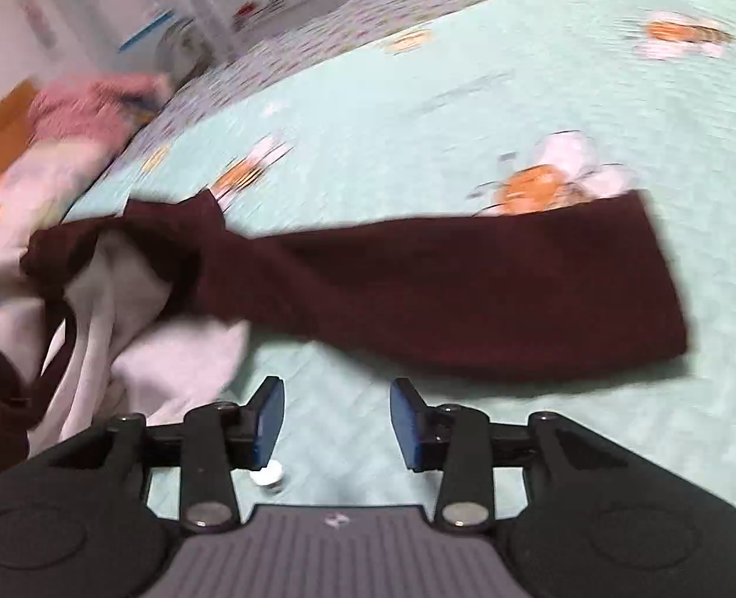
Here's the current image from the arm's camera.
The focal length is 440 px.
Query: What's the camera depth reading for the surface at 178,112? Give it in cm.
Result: About 111.7 cm
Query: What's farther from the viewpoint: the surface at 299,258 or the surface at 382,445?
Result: The surface at 299,258
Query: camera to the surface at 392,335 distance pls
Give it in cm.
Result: About 20.6 cm
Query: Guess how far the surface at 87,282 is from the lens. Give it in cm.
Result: About 23.4 cm
